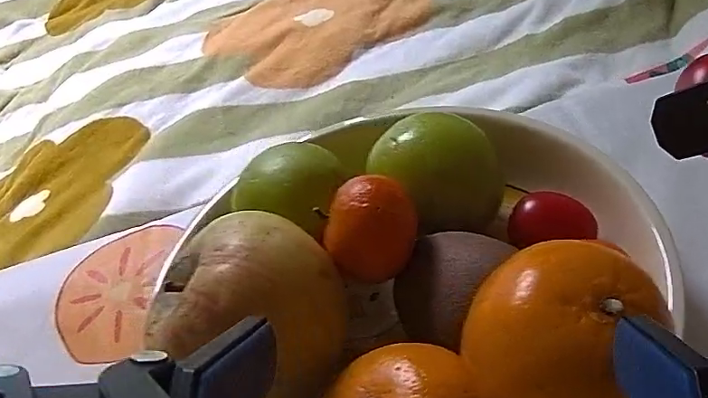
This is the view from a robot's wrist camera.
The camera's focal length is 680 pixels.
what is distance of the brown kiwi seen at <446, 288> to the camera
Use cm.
Estimated at 22.2 centimetres.
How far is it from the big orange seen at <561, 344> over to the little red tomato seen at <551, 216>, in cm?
The distance is about 9.3 centimetres.
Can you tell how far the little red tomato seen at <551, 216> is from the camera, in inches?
Approximately 10.0 inches.
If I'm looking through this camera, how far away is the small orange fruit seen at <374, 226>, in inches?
Roughly 9.0 inches.
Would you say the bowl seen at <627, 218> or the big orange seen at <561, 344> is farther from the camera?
I'd go with the bowl.
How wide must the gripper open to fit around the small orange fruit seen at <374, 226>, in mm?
It measures about 32 millimetres.
